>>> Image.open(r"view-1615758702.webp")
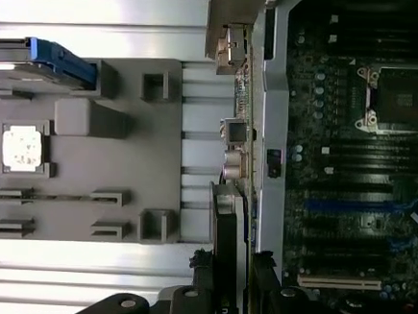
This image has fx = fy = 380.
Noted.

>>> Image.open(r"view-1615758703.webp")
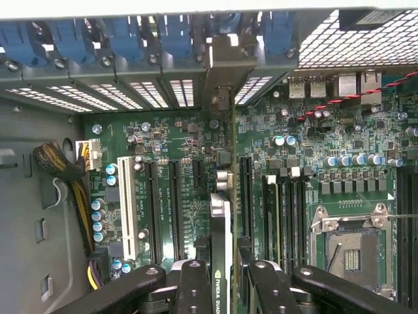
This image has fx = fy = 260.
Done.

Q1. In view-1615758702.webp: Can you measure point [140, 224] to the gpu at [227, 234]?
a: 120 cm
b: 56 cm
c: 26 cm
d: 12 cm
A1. c

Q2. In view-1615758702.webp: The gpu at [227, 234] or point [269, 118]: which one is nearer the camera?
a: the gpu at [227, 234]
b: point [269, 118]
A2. a

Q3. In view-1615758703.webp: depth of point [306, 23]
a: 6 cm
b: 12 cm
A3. b

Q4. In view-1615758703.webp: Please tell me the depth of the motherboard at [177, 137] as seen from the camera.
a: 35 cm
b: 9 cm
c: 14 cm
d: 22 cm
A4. d

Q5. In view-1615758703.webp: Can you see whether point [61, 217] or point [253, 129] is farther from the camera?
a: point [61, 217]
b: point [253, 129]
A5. b

